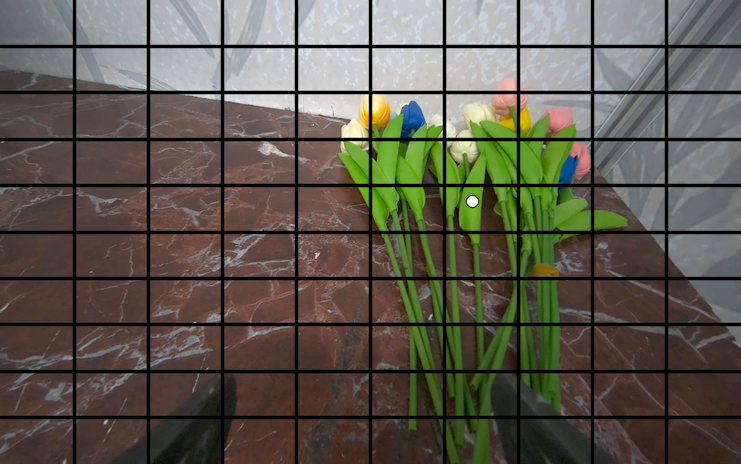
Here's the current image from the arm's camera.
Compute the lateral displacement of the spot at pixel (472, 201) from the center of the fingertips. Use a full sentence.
The left/right gap between the gripper fingers and the spot at pixel (472, 201) measures 11.4 cm to the right.
